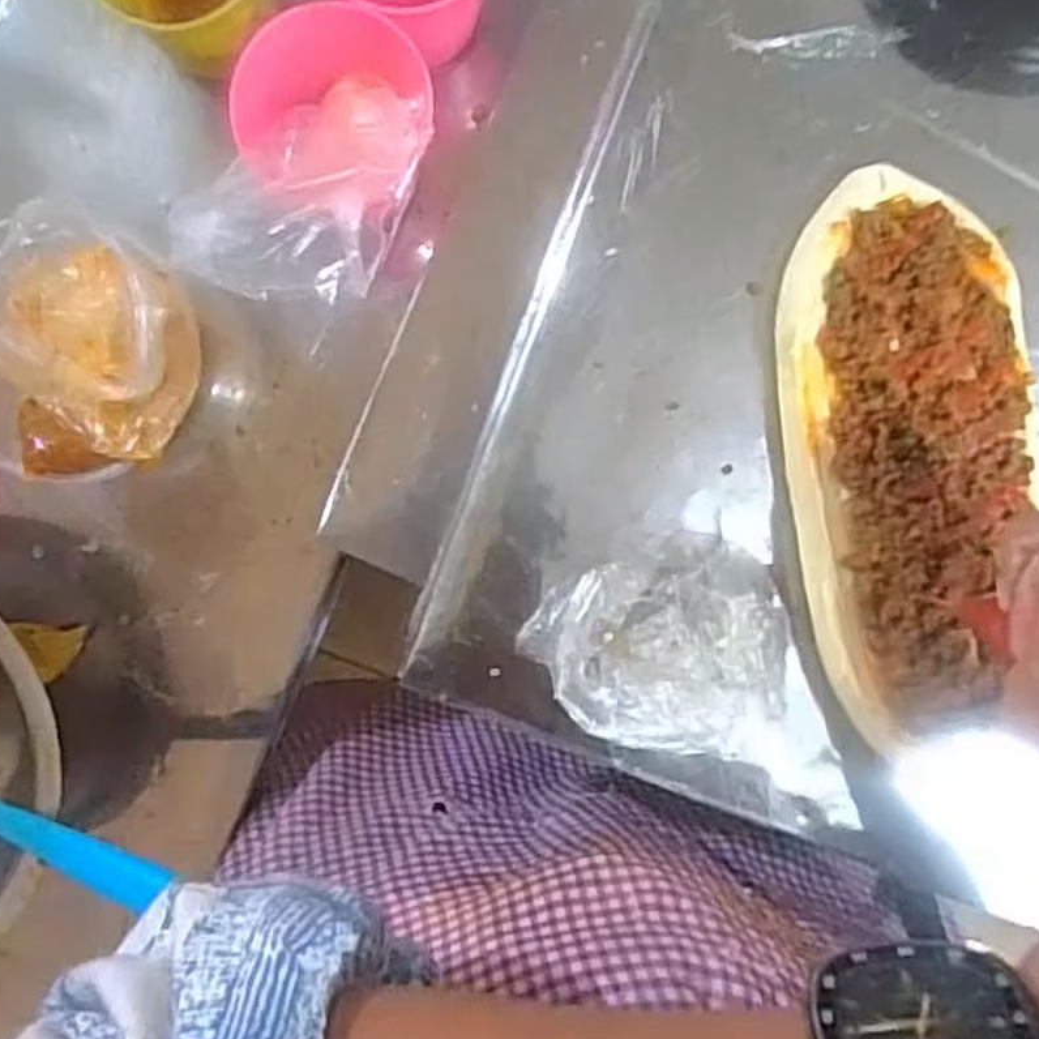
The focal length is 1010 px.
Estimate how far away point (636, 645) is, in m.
0.368
